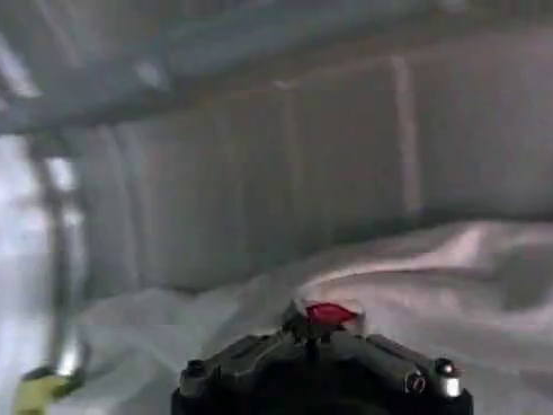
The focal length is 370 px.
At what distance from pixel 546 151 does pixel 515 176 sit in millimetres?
18

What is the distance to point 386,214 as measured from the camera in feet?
0.706

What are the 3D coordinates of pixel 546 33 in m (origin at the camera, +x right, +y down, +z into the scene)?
(0.122, -0.078, 0.164)

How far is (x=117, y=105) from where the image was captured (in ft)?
0.832

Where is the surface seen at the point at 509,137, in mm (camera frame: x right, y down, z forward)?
(117, -35, 183)

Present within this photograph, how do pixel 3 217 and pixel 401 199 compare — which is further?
pixel 3 217

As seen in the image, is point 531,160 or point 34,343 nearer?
point 531,160

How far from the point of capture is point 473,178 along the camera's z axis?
0.636 ft

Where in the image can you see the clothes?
(465, 293)

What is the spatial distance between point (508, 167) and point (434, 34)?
7.7 cm

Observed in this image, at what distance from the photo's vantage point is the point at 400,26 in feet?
0.596

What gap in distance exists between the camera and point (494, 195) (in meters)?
0.193

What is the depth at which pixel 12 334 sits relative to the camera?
31.2cm

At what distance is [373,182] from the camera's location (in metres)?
0.213

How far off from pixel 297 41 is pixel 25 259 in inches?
10.84

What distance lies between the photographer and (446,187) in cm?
20.0

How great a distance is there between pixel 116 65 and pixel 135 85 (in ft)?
0.056

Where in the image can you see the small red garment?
(328,311)
